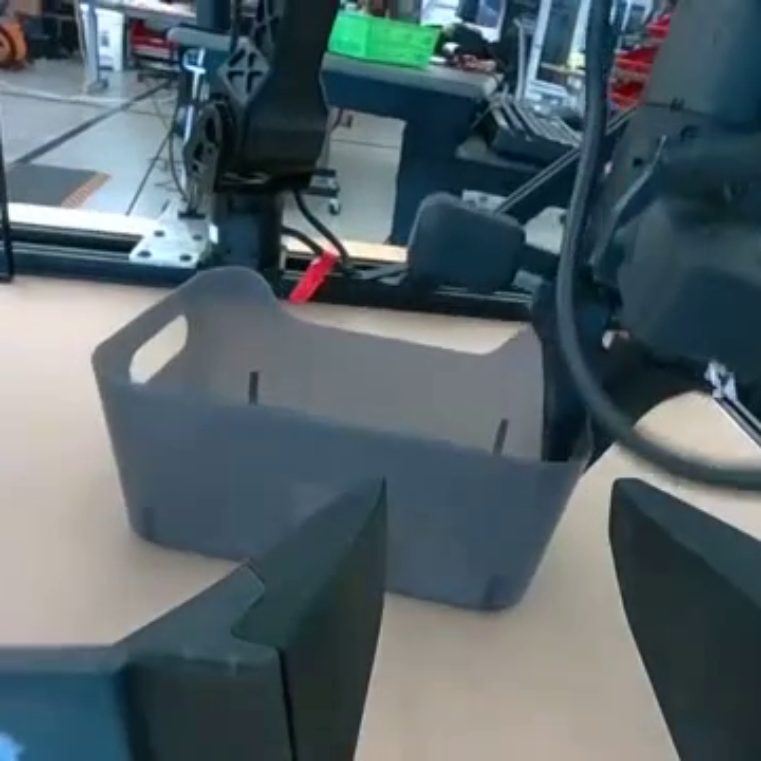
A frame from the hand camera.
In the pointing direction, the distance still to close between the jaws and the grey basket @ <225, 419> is 14.9 cm.
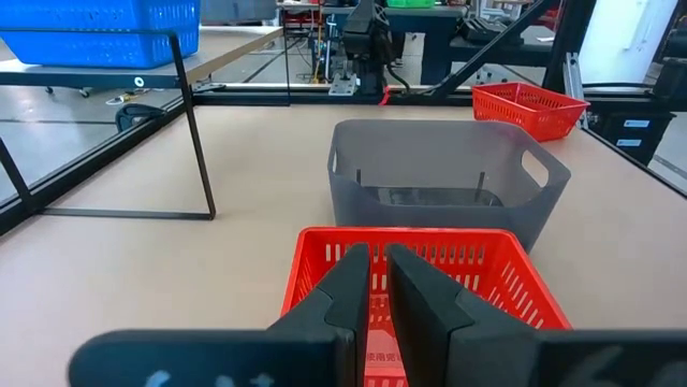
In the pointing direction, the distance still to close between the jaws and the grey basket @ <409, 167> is 30.4 cm.
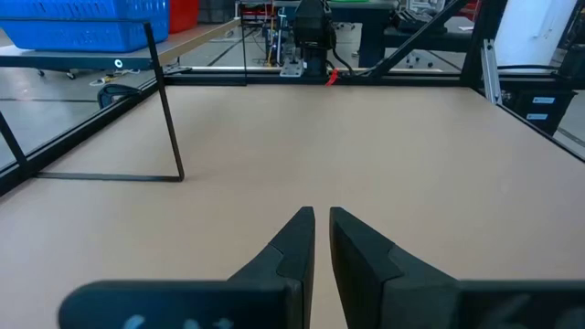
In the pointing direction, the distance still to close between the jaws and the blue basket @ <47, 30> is 27.7 cm.
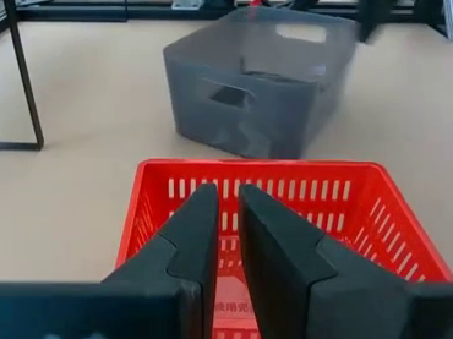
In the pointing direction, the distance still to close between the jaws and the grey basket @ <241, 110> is 22.9 cm.
